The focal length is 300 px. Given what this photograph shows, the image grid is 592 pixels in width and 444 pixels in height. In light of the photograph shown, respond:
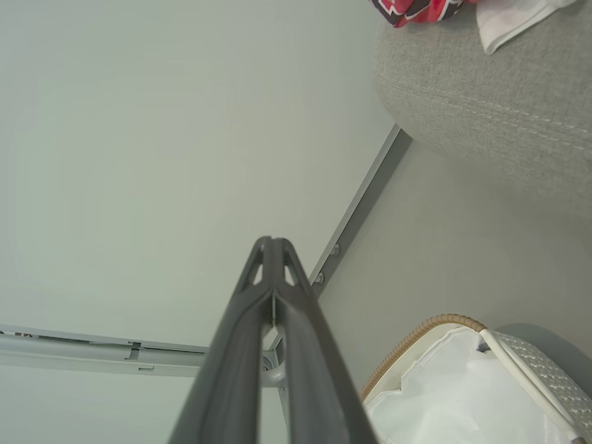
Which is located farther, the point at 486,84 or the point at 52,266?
the point at 52,266

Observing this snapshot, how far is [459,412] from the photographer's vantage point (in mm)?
441

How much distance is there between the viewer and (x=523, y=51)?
0.174m

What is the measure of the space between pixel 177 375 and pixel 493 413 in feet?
2.187

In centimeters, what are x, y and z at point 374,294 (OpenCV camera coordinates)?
(18.3, 17.0, 73.0)

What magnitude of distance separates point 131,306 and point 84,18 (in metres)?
0.641

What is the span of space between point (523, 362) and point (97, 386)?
0.784 m

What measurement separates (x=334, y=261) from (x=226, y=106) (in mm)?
536

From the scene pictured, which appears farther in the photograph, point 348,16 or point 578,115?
point 348,16

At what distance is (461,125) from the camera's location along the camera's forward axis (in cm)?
23.9

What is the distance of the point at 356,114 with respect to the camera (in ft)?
2.131

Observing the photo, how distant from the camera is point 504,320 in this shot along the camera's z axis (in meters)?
0.475

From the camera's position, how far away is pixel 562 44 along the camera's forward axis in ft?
0.509

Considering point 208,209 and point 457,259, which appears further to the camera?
point 208,209

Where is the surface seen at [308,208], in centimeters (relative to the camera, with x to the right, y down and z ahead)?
(3.0, -3.2, 74.0)

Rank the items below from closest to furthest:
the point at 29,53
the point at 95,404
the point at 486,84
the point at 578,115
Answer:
the point at 578,115 < the point at 486,84 < the point at 29,53 < the point at 95,404

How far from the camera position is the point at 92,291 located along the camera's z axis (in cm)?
69.1

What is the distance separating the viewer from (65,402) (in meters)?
0.575

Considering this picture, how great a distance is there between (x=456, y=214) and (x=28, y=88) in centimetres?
79.7

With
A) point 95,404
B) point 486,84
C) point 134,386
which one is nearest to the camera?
point 486,84

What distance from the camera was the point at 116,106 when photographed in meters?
0.517

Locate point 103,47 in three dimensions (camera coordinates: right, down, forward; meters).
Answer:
(-0.324, -0.297, 0.468)

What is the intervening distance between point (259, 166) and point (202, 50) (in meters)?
0.246
